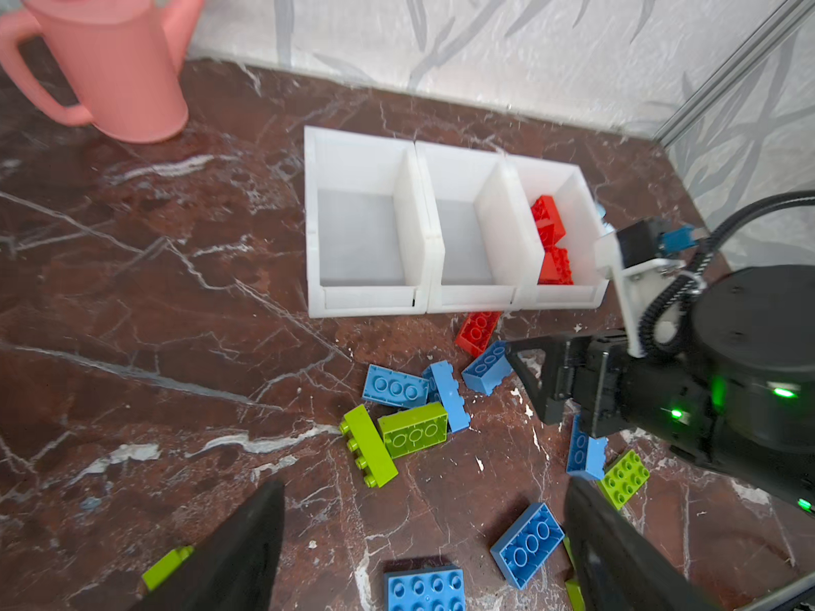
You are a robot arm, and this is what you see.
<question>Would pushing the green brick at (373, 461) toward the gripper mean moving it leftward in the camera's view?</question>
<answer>no</answer>
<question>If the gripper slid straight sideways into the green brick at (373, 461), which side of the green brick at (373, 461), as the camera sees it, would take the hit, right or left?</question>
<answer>right</answer>
